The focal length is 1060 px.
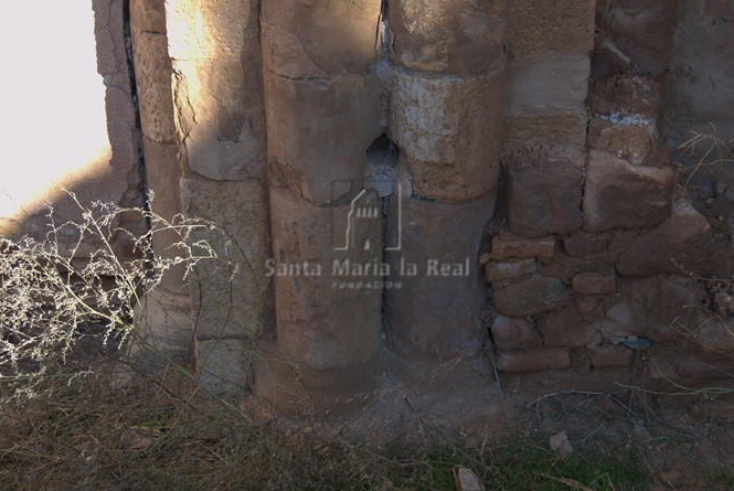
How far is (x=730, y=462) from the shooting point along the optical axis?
3661 mm

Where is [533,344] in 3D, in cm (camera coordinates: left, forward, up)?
(-60, 382, -36)

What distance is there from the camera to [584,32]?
3.47 m

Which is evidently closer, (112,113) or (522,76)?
(522,76)

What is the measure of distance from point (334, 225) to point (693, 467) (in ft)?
4.87

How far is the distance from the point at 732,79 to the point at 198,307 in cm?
215

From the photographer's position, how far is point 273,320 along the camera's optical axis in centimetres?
392

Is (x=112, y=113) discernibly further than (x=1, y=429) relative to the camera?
Yes

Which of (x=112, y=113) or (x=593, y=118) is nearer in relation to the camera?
(x=593, y=118)

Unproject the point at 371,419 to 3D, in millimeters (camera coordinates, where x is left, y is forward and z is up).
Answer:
(-16, 3826, -628)

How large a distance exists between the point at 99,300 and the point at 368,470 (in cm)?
105

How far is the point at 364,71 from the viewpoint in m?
3.39

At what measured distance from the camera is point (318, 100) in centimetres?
336

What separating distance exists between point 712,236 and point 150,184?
6.87 feet

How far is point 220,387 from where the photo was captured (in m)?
3.99

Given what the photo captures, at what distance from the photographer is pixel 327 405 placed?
3.85 metres

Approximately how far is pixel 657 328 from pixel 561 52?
1048 millimetres

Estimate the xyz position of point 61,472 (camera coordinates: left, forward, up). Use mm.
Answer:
(1002, 3480, -745)

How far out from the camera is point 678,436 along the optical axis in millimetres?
3762

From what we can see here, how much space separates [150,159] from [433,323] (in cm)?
123

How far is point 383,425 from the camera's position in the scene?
12.5 ft
